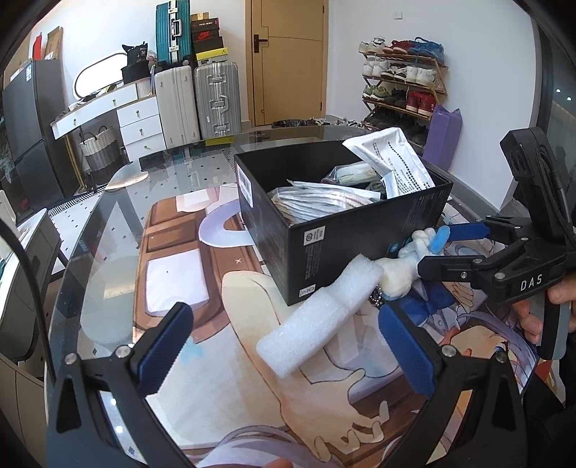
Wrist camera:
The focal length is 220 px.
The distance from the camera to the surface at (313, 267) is 13.9 centimetres.
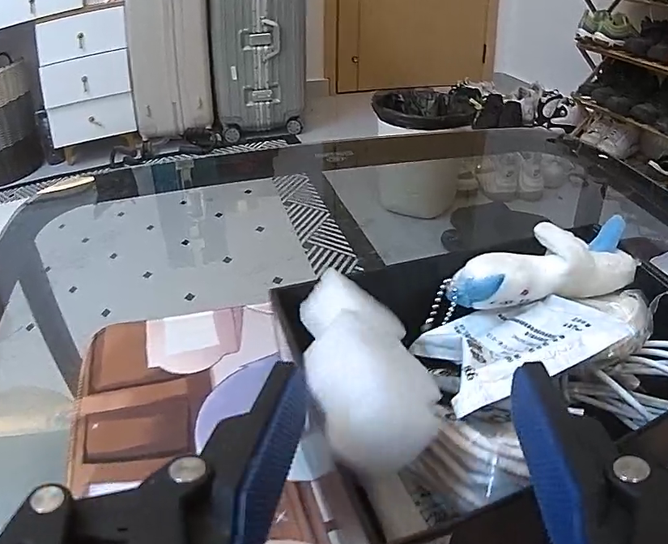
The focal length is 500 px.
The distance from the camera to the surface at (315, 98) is 228.6 centimetres.
